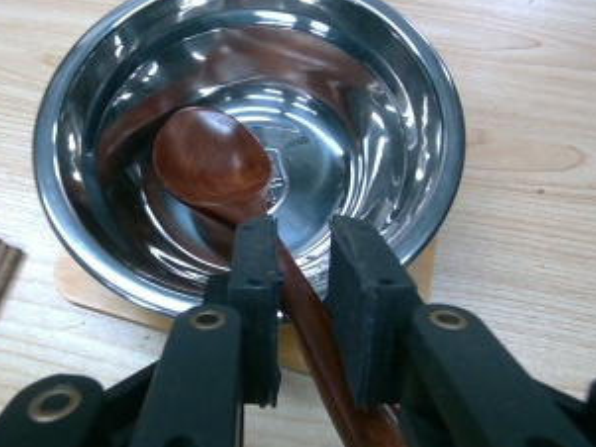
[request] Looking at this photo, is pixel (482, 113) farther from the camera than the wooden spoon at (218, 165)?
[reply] Yes
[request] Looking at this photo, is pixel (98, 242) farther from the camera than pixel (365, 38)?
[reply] No
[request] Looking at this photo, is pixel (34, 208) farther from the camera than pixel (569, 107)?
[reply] No
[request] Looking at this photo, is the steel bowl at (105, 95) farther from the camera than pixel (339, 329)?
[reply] Yes
